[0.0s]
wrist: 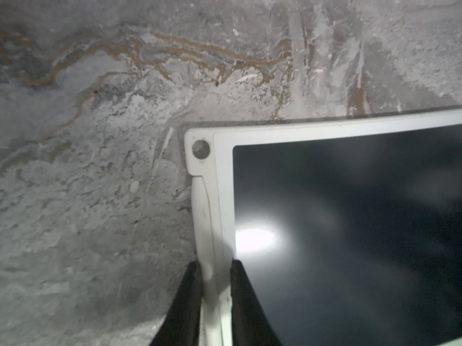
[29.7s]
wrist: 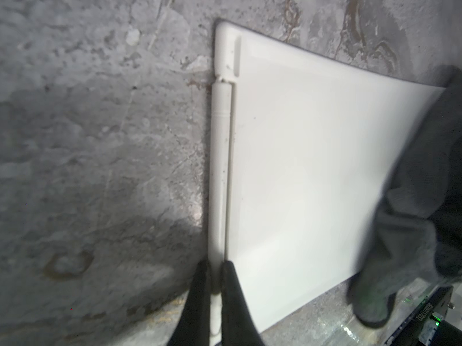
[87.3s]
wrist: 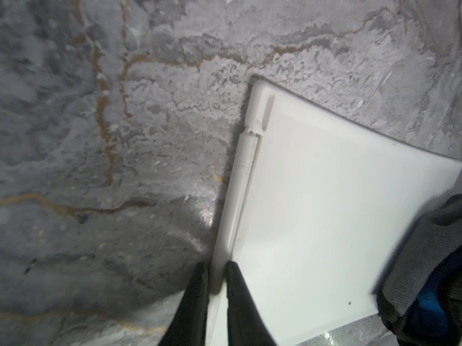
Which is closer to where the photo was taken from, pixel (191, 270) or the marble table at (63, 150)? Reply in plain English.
The marble table at (63, 150), it seems.
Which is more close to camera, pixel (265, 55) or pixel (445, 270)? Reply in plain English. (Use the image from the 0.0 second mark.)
Pixel (265, 55).
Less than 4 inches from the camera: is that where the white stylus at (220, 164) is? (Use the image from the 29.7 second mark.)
Yes.
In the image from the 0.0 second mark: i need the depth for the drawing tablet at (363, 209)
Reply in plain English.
I'd say 4.1 inches.
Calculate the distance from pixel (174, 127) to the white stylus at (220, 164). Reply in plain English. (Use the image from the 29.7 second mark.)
Best guess: 0.8 inches.
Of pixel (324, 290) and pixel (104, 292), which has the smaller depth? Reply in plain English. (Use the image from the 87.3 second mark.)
The closer one is pixel (104, 292).
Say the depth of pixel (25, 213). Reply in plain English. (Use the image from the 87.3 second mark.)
It's about 2.2 inches away.
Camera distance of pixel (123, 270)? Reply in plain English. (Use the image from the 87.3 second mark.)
Roughly 2.9 inches from the viewpoint.
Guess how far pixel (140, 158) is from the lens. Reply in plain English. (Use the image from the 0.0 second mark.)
Estimated at 2.9 inches.
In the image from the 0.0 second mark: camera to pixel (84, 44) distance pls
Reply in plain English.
2.6 inches from the camera.
